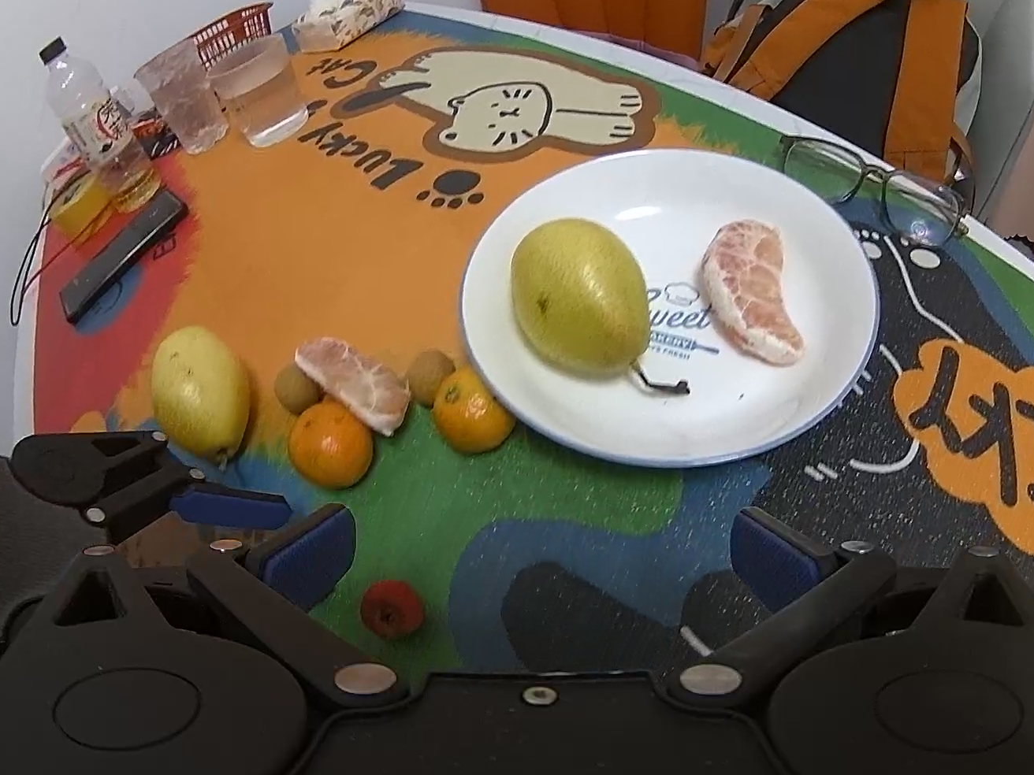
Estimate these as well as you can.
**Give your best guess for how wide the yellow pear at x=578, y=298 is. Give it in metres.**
0.063

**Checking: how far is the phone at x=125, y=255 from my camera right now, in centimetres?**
44.9

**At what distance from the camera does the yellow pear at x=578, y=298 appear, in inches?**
9.9

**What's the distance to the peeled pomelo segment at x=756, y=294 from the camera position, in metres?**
0.277

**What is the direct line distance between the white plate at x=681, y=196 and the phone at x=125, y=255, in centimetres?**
49.0

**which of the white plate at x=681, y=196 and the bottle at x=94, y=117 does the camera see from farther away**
bottle

